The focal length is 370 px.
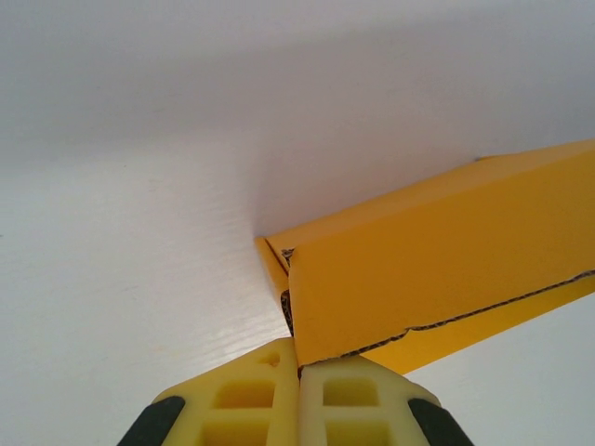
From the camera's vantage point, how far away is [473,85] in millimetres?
219

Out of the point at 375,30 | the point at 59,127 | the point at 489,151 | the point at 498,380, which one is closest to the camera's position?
the point at 59,127

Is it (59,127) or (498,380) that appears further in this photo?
(498,380)

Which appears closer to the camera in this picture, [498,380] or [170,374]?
[170,374]

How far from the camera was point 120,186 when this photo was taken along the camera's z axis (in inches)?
7.47

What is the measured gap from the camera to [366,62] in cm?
20.5

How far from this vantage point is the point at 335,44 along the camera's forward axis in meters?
0.200

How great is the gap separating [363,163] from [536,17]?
14.2cm

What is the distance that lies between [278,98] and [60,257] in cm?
14.3

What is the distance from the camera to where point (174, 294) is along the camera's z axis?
20.3 centimetres

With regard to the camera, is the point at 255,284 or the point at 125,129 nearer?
the point at 125,129

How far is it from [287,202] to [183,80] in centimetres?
8.4

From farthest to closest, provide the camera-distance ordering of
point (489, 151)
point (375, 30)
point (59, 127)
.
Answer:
point (489, 151) > point (375, 30) > point (59, 127)

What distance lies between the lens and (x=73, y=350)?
197 mm

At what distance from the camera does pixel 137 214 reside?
19.3cm

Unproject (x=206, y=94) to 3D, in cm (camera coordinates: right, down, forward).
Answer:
(-4.6, -6.8, 19.1)

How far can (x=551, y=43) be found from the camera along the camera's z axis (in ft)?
0.738

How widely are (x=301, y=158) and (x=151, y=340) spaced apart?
13.3cm

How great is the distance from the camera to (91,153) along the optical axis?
0.185m

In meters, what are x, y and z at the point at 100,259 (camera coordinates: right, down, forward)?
(-0.103, 0.020, 0.193)

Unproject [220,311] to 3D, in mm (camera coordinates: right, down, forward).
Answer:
(-42, 51, 209)

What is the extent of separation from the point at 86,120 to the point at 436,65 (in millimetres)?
195
